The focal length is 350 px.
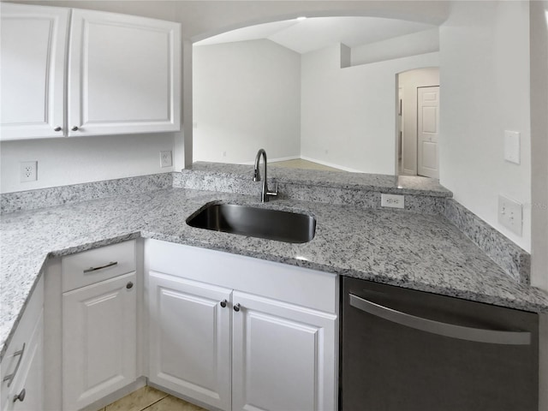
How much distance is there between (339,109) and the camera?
839cm

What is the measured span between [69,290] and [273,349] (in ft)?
2.78

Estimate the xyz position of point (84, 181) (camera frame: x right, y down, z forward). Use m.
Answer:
(-1.11, -0.14, 2.07)

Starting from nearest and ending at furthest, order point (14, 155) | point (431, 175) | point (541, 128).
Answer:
point (541, 128) → point (14, 155) → point (431, 175)

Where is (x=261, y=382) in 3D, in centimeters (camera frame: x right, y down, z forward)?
(-5, 71, 141)

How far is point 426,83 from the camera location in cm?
745

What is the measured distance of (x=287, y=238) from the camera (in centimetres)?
195

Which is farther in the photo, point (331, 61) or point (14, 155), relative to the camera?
point (331, 61)

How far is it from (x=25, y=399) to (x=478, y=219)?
165cm

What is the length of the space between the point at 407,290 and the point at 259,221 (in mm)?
1040

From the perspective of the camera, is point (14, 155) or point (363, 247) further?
point (14, 155)

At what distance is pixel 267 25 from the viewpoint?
7.07m

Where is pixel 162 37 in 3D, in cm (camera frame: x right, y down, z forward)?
(-61, -92, 193)

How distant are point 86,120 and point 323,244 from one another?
131 cm

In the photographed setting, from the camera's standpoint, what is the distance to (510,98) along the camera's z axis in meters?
1.11

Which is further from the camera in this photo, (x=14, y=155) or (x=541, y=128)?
(x=14, y=155)

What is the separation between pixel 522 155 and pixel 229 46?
8088mm

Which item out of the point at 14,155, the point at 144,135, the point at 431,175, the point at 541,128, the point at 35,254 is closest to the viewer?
the point at 541,128

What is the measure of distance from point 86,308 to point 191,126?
4.66 ft

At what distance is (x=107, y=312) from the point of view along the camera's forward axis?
1.52 metres

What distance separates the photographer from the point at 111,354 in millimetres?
1555

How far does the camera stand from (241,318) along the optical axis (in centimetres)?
141

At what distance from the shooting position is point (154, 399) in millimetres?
1688
